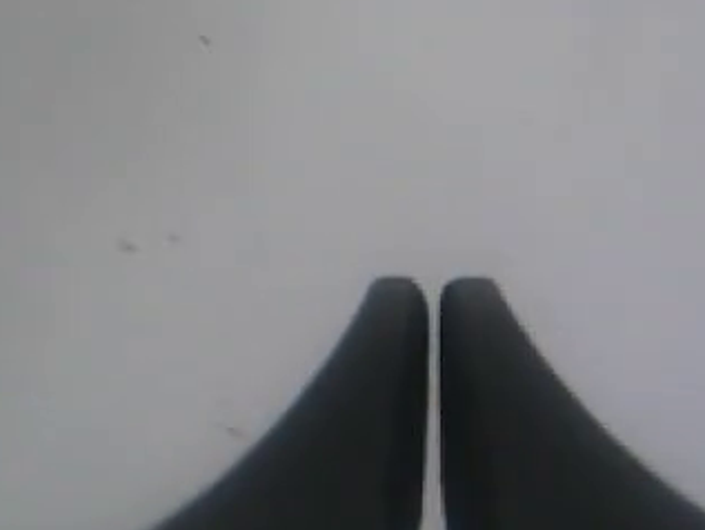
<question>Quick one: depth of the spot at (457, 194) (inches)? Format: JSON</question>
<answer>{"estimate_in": 11.7}</answer>
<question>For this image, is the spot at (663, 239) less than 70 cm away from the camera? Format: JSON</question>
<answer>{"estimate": true}</answer>
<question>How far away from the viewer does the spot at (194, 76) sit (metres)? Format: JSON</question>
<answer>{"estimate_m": 0.297}</answer>
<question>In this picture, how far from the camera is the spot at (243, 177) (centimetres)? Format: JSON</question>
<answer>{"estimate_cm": 30.0}</answer>
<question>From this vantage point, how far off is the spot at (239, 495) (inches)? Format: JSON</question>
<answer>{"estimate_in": 3.1}</answer>
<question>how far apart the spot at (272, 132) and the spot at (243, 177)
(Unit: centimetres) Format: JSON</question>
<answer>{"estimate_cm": 1.4}</answer>
